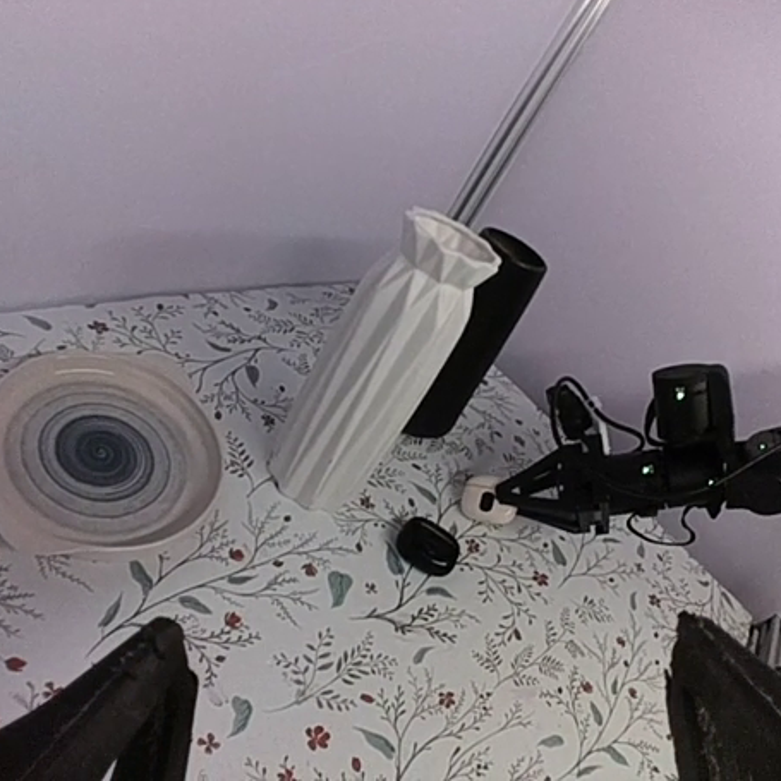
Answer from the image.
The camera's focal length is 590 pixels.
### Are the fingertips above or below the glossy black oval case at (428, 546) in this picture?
below

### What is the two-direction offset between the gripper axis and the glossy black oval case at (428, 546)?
left by 2 millimeters and down by 243 millimeters

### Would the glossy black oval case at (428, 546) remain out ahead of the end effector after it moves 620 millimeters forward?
no

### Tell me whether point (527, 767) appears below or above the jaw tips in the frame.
below

